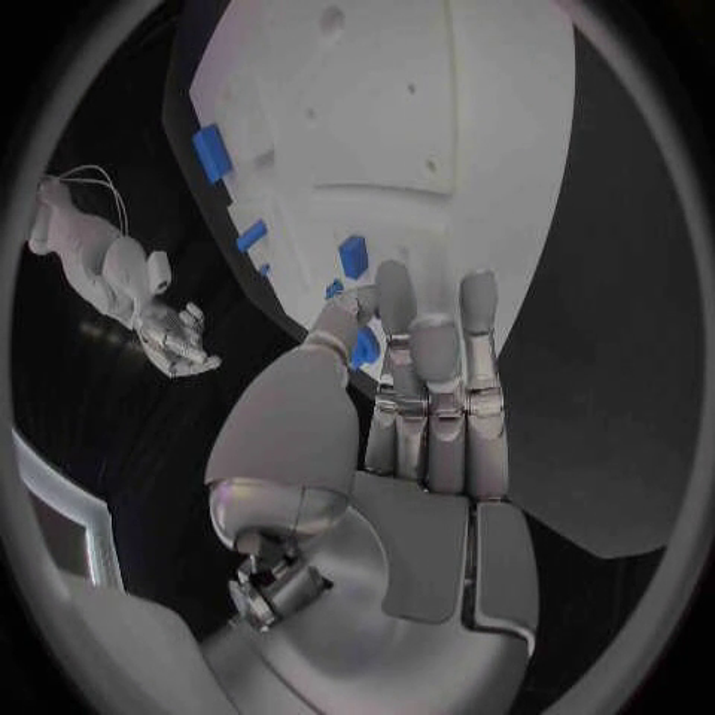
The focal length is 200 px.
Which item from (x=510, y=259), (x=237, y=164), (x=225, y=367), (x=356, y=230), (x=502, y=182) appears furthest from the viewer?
(x=225, y=367)

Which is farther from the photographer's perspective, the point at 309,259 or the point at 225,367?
the point at 225,367

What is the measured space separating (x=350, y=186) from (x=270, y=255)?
183 mm

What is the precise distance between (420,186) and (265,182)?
0.558 ft

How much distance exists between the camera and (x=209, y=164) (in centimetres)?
15.8

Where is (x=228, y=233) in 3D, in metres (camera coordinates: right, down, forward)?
(-0.305, -0.225, 0.374)

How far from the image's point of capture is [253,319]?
40.36 inches

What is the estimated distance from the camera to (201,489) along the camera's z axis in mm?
633

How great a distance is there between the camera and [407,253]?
0.398 ft

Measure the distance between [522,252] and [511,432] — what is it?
16.3cm

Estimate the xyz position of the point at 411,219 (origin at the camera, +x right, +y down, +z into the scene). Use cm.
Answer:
(2.9, -6.3, 10.5)

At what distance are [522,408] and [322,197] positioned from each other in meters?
0.22

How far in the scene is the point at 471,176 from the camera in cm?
7.5

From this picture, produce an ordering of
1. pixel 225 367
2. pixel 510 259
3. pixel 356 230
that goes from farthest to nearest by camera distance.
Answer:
pixel 225 367 > pixel 356 230 > pixel 510 259

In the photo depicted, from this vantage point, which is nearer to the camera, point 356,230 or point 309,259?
point 356,230

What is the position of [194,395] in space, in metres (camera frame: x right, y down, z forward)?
(-0.886, 0.168, 0.850)

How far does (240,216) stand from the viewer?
0.23 meters

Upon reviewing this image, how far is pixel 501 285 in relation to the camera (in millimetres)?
101

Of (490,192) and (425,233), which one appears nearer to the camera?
(490,192)

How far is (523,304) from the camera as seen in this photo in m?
0.10

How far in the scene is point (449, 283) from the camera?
0.12 m

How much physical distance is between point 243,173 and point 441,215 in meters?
0.23
